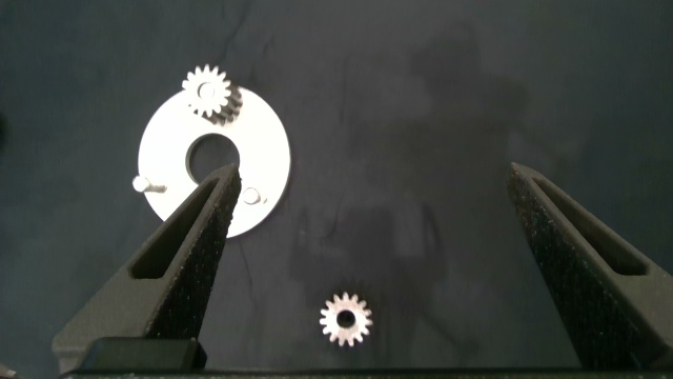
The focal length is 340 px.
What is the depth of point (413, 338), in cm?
29.1
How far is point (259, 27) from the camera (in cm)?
31.3
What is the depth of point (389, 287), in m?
0.29
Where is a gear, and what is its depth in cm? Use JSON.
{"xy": [347, 314], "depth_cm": 28.3}
